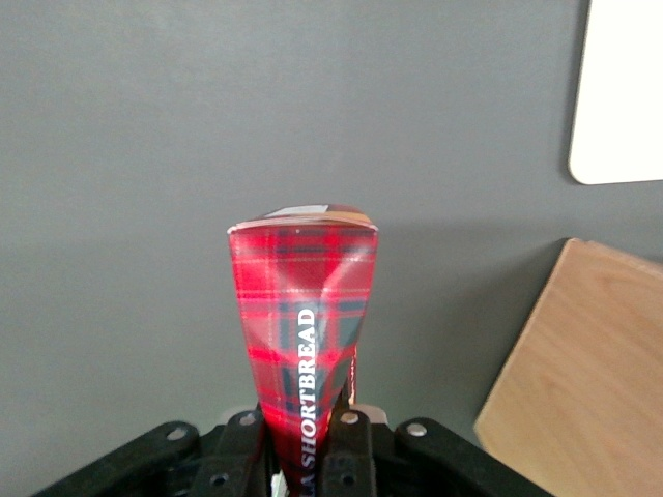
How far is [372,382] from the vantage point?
652 mm

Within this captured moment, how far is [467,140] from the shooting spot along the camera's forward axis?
20.89 inches

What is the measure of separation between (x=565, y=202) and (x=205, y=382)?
23.72 inches

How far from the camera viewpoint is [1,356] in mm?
598

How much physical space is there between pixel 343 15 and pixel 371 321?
0.414m

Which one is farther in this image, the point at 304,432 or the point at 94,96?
the point at 94,96

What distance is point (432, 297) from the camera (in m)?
0.606

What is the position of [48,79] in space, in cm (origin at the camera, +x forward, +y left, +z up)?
(47.8, 34.3, 20.9)

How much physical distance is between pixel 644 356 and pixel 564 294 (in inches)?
5.86

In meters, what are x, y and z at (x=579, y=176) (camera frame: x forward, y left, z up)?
(0.550, -0.338, 0.107)

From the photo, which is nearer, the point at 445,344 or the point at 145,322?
the point at 145,322

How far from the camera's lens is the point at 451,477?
0.092 m

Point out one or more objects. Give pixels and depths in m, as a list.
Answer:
- tray (620, 93): 0.520 m

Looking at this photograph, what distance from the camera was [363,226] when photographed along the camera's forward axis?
107 mm

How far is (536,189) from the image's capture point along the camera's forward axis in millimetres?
558

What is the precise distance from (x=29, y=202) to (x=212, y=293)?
0.865 ft

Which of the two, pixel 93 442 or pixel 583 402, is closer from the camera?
pixel 583 402

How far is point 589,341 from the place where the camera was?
0.486 metres
